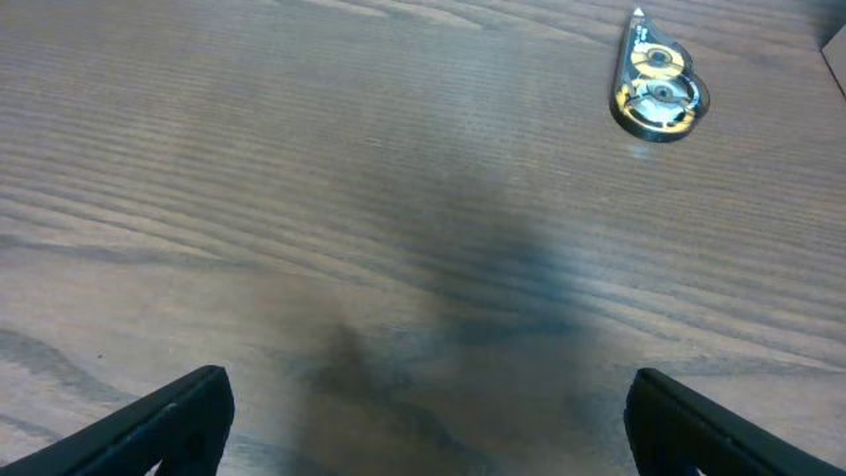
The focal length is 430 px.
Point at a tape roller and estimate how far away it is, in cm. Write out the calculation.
Location: (658, 94)
Edge pixels: (620, 57), (694, 125)
Size in pixels = √((694 − 620)² + (125 − 57)²) = 100 px
Actual size ≈ 5.6 cm
Depth = focal length × actual size ÷ size in pixels = 430 × 5.6 ÷ 100 = 24.1 cm
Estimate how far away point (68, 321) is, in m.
0.18
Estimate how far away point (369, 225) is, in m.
0.20
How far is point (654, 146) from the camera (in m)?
0.22
